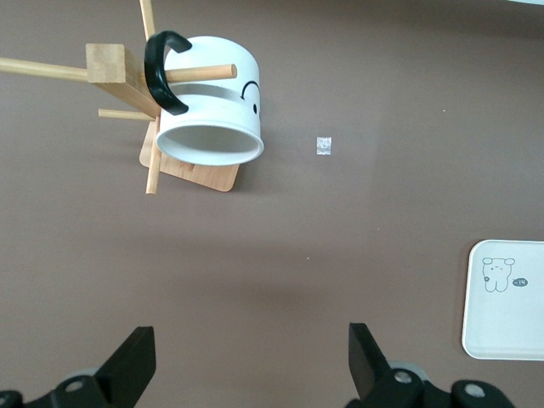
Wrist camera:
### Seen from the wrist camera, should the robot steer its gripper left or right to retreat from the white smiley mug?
right

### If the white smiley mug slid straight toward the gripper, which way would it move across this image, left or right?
right

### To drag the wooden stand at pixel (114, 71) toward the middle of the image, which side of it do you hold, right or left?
right

